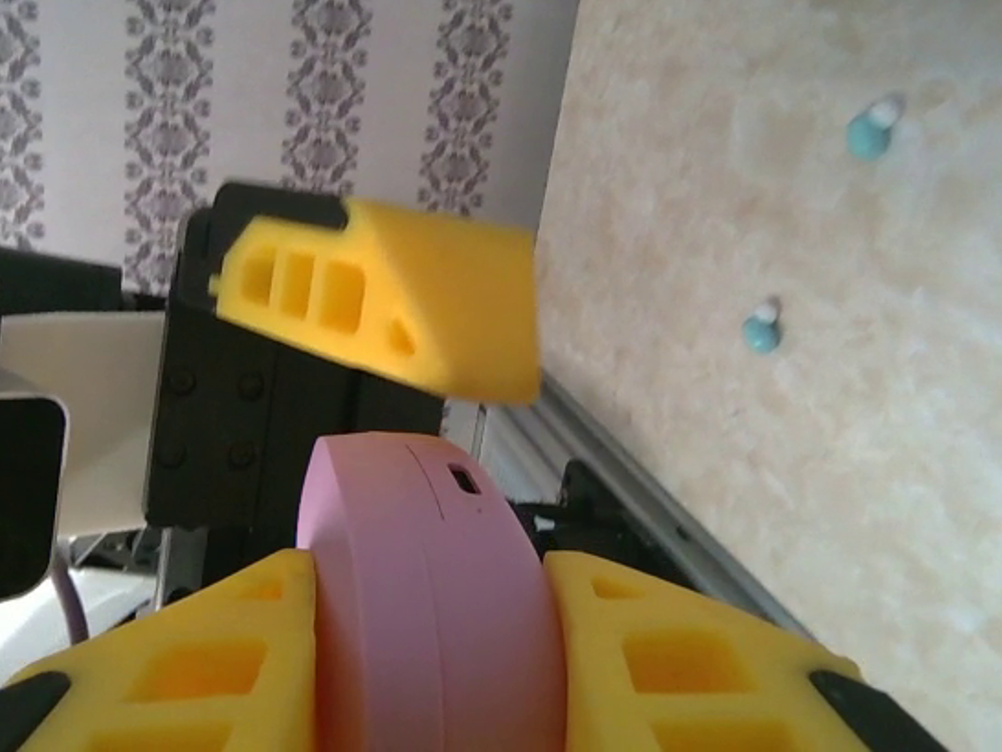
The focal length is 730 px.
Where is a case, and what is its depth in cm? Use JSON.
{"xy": [428, 606], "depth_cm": 7.5}
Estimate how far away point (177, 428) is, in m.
0.158
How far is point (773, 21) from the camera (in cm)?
40.4
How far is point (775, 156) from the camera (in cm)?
40.0
